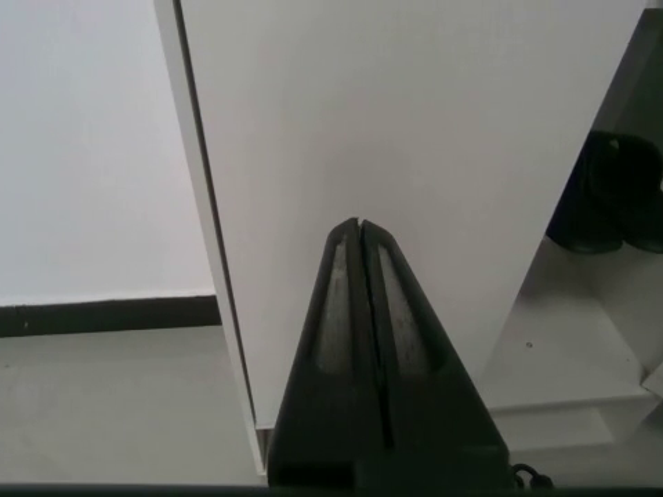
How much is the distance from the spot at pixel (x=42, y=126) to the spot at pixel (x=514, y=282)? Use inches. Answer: Going straight from the spot at pixel (x=42, y=126) to the spot at pixel (x=514, y=282) covers 23.9 in.
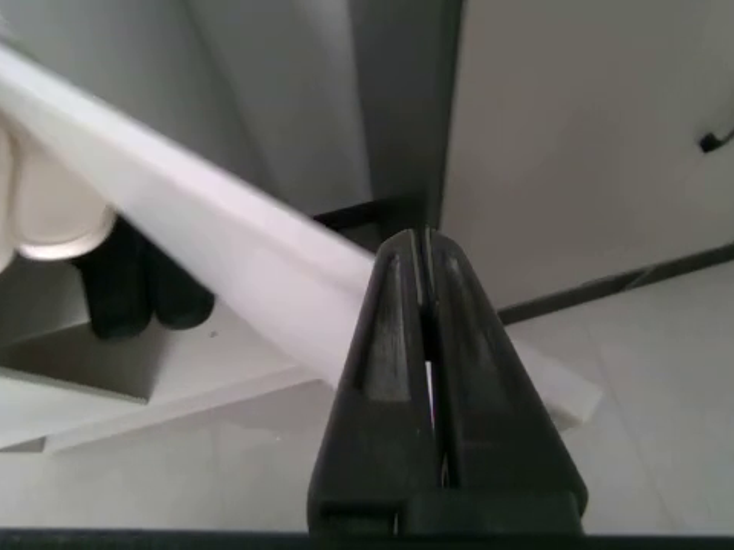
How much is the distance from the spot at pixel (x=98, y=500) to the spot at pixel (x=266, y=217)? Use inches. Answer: Going straight from the spot at pixel (x=98, y=500) to the spot at pixel (x=266, y=217) covers 40.1 in.
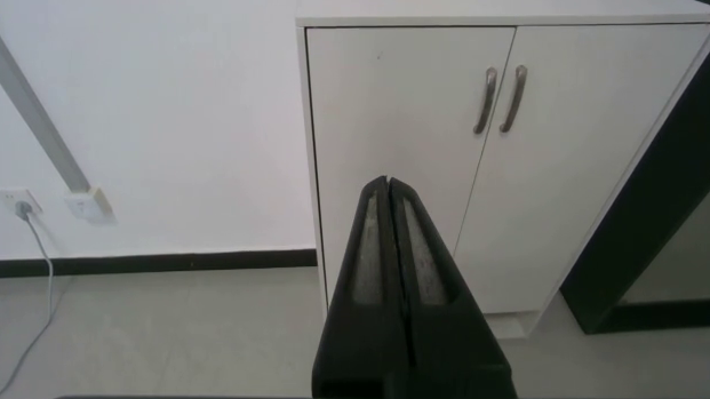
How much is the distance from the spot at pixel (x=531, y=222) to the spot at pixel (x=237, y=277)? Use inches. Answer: Going straight from the spot at pixel (x=531, y=222) to the spot at pixel (x=237, y=277) covers 34.3 in.
